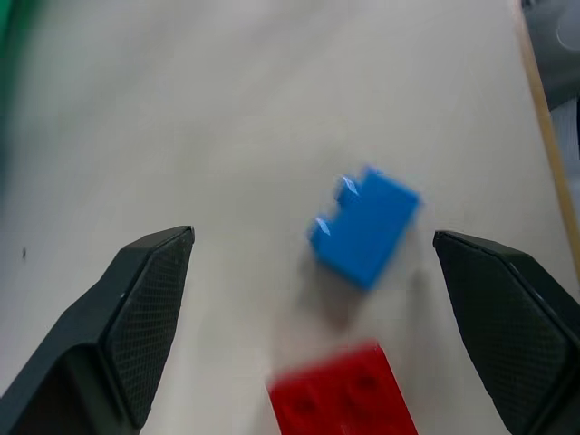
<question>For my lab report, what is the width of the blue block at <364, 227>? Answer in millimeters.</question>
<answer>21 millimeters</answer>
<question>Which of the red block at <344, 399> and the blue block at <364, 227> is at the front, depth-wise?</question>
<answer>The red block</answer>
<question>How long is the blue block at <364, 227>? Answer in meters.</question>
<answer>0.034 meters</answer>
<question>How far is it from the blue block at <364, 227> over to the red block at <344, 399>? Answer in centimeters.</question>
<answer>4.8 centimeters</answer>
